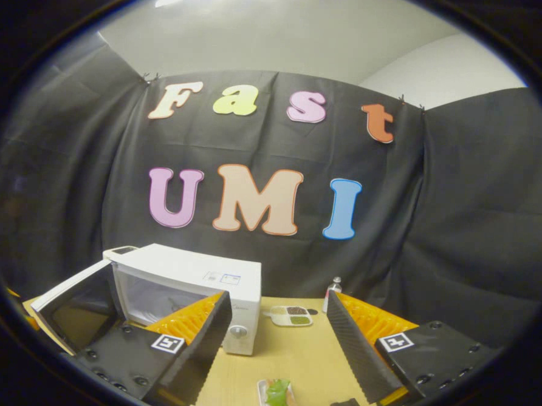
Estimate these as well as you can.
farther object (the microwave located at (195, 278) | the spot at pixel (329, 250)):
The spot at pixel (329, 250)
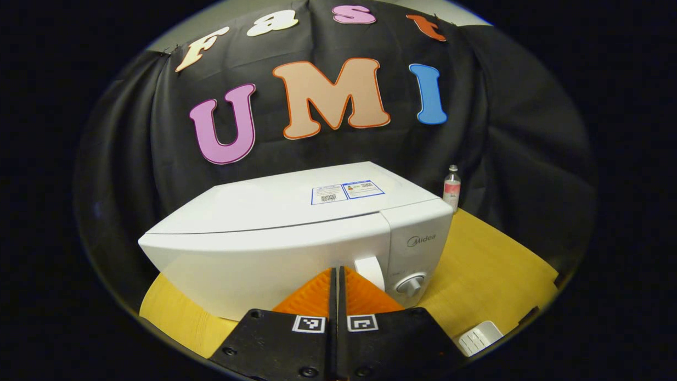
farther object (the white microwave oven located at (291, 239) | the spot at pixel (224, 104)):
The spot at pixel (224, 104)
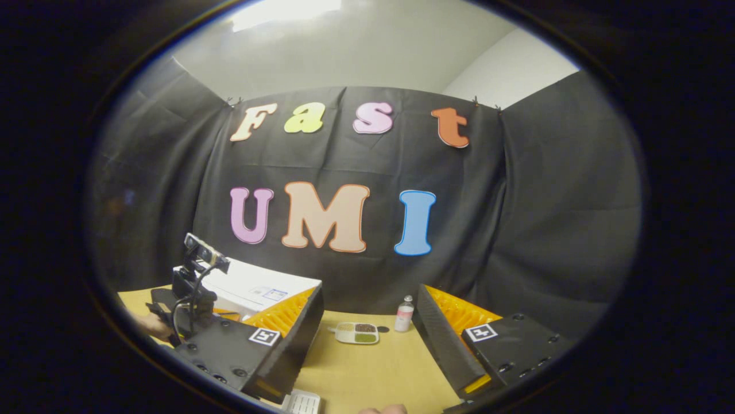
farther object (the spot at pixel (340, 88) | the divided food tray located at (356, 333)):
The spot at pixel (340, 88)
